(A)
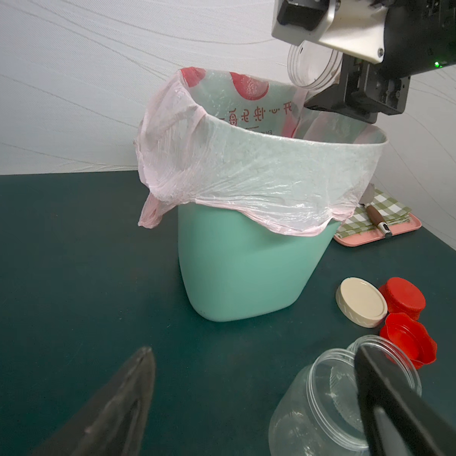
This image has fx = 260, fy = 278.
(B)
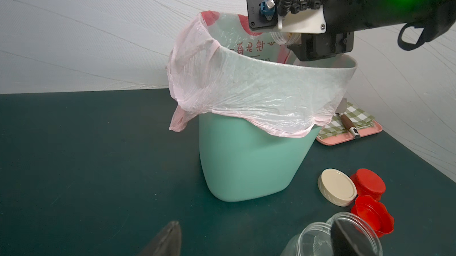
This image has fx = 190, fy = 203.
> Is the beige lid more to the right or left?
Right.
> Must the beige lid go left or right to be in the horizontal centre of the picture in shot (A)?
Left.
